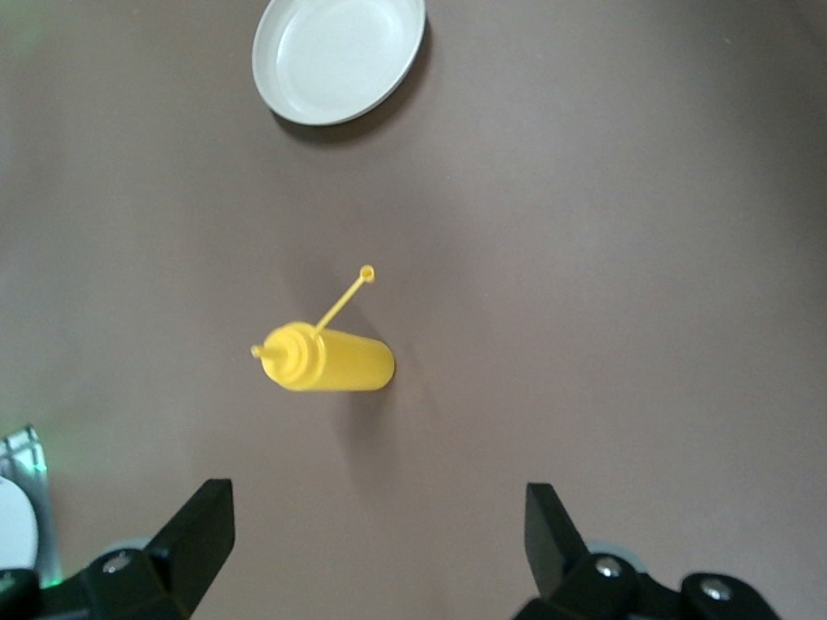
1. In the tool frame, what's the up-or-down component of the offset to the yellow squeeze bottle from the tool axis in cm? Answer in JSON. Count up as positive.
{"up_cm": 1.0}
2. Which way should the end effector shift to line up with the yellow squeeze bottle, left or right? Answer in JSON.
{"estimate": "left"}
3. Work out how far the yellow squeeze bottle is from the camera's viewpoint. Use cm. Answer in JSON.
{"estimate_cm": 33.8}
